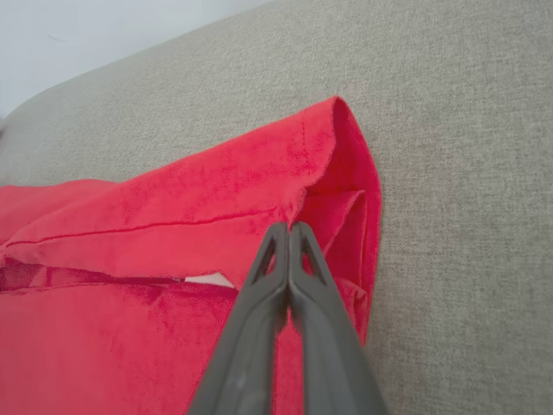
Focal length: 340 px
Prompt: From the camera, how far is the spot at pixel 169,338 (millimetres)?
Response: 144

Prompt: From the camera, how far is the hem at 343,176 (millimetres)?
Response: 131

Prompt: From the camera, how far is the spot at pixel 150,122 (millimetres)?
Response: 268

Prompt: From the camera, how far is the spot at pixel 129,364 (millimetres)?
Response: 148

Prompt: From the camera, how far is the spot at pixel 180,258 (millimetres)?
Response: 146

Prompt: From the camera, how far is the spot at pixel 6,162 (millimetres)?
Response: 397

